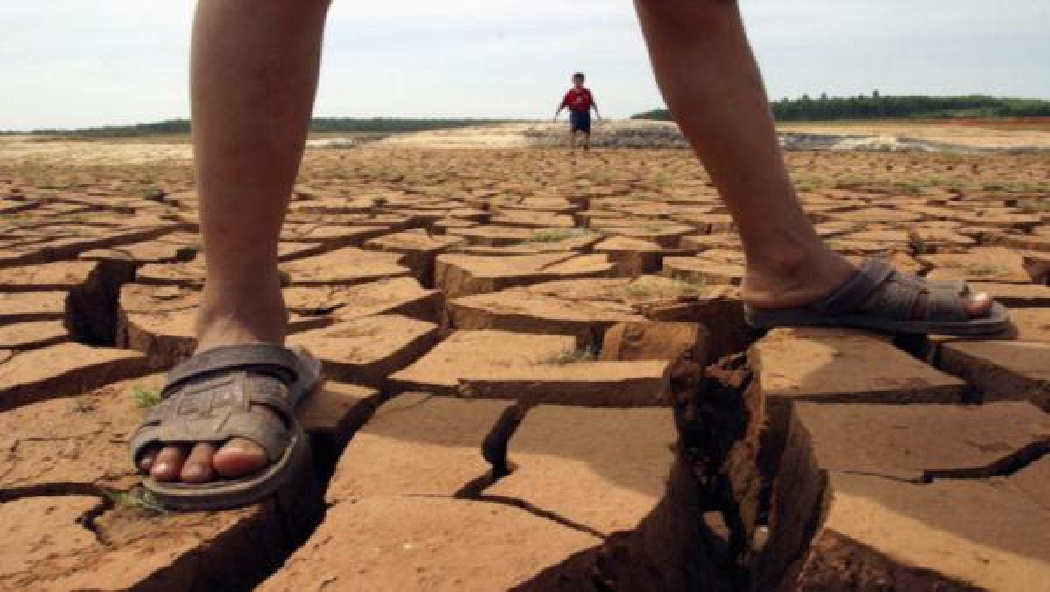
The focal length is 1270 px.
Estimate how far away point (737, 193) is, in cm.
96.8
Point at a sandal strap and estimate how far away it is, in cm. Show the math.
Location: (228, 400)
Edge pixels: (132, 438), (308, 372)
Size in the image = sqrt((308 - 132)^2 + (438 - 372)^2) = 188 px
Physical size ≈ 11.7 cm
Distance = focal length * physical size / size in the image = 1270 * 11.7 / 188 = 79.0 cm
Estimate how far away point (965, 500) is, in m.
0.738
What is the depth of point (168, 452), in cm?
76.5
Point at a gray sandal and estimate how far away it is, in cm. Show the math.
Location: (888, 305)
Edge pixels: (744, 309), (1007, 312)
Size in the image = sqrt((1007 - 744)^2 + (312 - 309)^2) = 263 px
Physical size ≈ 20.3 cm
Distance = focal length * physical size / size in the image = 1270 * 20.3 / 263 = 98.0 cm
